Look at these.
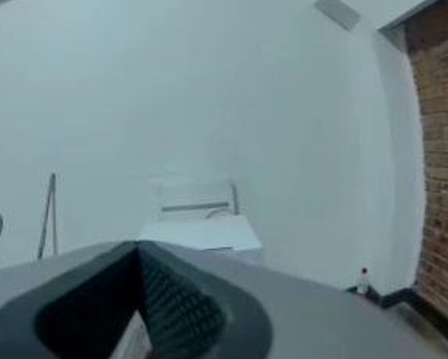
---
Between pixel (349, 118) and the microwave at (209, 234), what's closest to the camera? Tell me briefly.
Closer: the microwave at (209, 234)
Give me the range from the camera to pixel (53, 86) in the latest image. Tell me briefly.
908 millimetres from the camera.
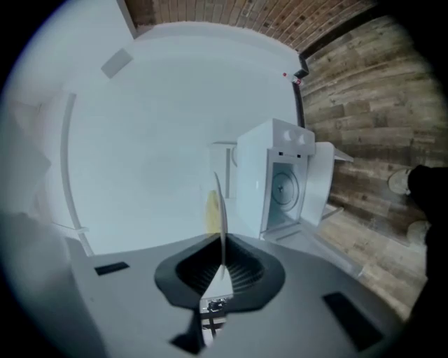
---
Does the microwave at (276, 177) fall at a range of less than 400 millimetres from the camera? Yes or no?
no
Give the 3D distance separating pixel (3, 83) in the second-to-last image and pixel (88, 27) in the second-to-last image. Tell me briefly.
That's roughly 621 millimetres.
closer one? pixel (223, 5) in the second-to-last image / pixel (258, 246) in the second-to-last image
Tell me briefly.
Pixel (258, 246) in the second-to-last image is nearer the lens.
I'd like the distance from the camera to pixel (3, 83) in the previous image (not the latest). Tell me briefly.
Somewhere near 850 millimetres.
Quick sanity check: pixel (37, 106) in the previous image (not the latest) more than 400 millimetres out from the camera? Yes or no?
yes
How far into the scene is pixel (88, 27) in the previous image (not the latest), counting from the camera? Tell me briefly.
Maybe 870 millimetres.
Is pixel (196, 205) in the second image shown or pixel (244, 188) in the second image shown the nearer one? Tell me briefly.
Pixel (244, 188) in the second image shown, I think.
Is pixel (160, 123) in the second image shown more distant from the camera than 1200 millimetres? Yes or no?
no
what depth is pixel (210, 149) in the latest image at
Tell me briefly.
The camera is 589 millimetres from pixel (210, 149) in the latest image.
